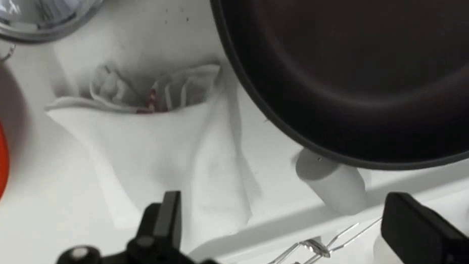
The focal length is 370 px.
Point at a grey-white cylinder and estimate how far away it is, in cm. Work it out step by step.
Position in the image: (334, 180)
Endpoints: (296, 170), (367, 198)
Size in the image = sqrt((367 - 296)**2 + (198 - 170)**2) = 76 px
Actual size ~ 6.6 cm
Depth = focal length * actual size / size in the image = 370 * 6.6 / 76 = 32.1 cm
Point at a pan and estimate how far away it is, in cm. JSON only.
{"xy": [382, 63], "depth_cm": 29.5}
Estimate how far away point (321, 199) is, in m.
0.328
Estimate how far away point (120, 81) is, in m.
0.284
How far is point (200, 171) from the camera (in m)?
0.331
